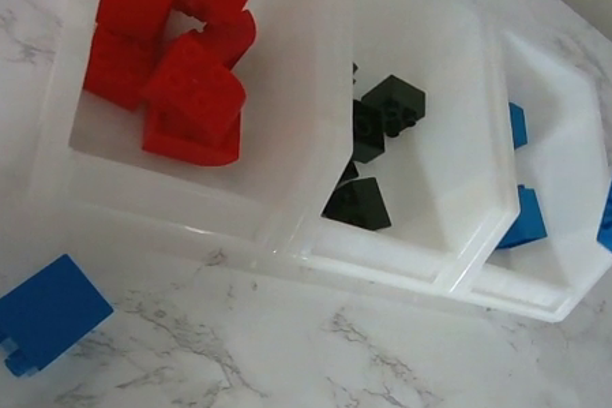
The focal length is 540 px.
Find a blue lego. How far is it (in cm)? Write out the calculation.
Position in the image: (56, 306)
Opposite edges: (18, 287), (66, 348)
Size in the image = sqrt((66 - 18)**2 + (348 - 287)**2) = 78 px
Physical size ~ 3.0 cm
Distance = focal length * physical size / size in the image = 540 * 3.0 / 78 = 20.8 cm
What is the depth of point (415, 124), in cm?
36.2
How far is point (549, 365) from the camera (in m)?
0.415
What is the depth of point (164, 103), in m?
0.256
